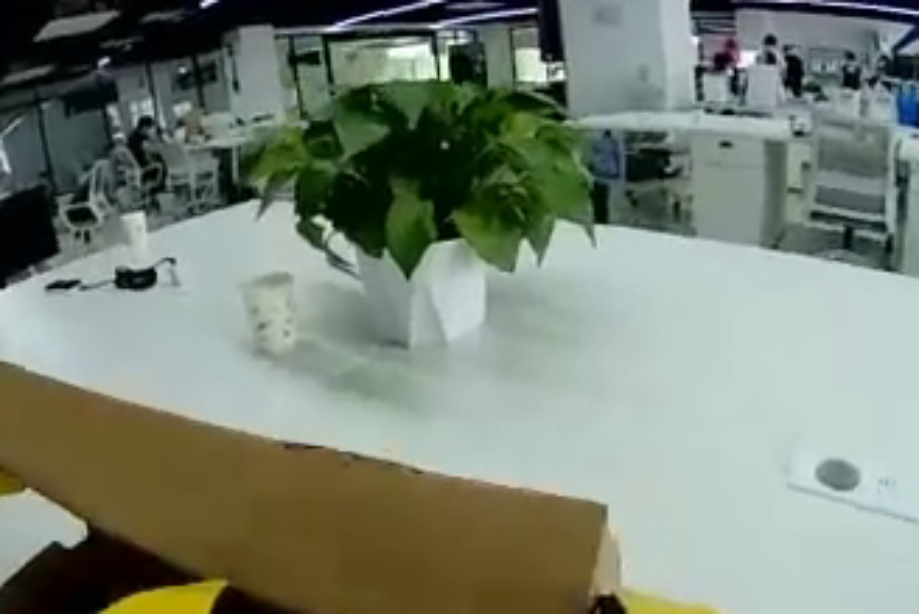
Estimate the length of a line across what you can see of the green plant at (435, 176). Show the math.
True size ~ 35.3 cm
Edge pixels: (253, 182), (587, 172)
Size in the image = sqrt((587 - 253)**2 + (182 - 172)**2) = 334 px
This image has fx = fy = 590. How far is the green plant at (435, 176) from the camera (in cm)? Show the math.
Depth = focal length * true size / size in the image = 590 * 35.3 / 334 = 62.4 cm
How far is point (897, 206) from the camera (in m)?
2.183
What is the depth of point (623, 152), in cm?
424.3
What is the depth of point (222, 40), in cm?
588.4
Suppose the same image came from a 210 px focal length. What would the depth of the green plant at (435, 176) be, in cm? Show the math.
Depth = focal length * true size / size in the image = 210 * 35.3 / 334 = 22.2 cm
